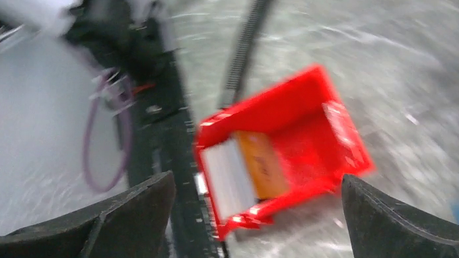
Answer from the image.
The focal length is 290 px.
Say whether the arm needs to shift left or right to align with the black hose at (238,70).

Left

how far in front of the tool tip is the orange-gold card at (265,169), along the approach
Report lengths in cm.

10.8cm

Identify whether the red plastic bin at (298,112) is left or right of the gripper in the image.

Right

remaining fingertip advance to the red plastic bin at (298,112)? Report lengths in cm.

16.7cm

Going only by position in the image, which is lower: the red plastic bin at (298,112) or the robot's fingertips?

The robot's fingertips

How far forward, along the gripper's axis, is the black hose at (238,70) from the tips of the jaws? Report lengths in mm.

249mm

